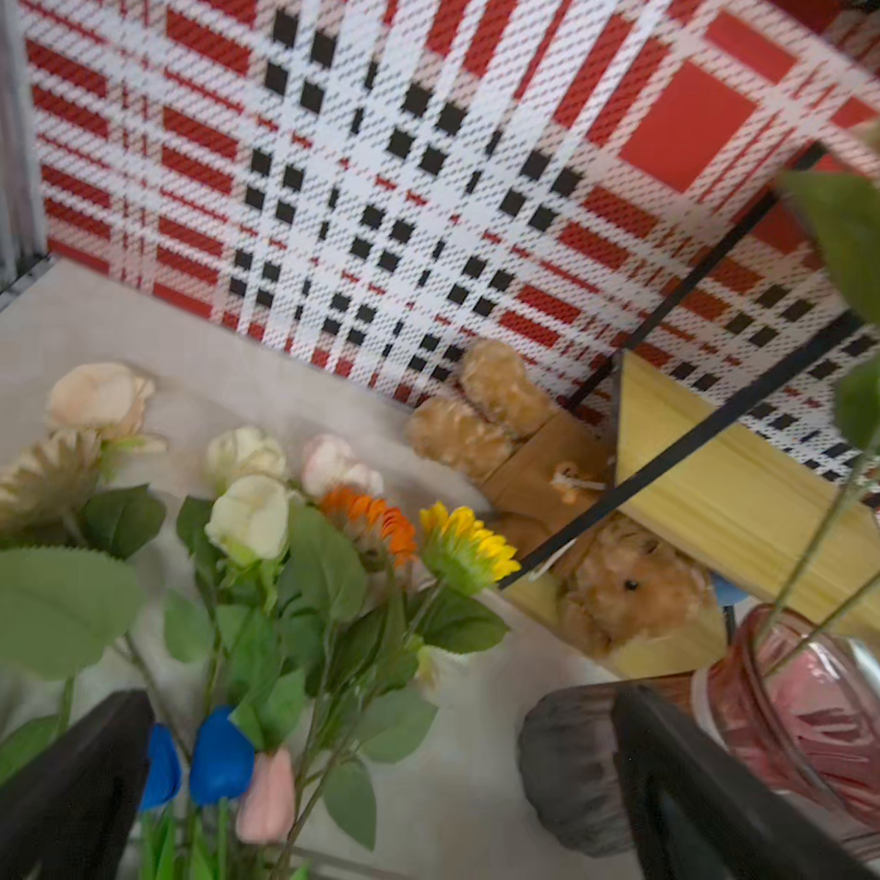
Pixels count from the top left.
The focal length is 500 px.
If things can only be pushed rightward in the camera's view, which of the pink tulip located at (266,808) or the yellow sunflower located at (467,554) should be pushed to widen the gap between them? the yellow sunflower
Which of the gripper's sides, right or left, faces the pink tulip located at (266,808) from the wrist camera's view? left
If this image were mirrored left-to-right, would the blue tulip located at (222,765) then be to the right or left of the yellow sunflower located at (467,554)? right
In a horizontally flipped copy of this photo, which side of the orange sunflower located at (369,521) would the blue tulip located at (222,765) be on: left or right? right
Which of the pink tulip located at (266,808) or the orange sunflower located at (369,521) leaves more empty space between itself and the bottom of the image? the orange sunflower
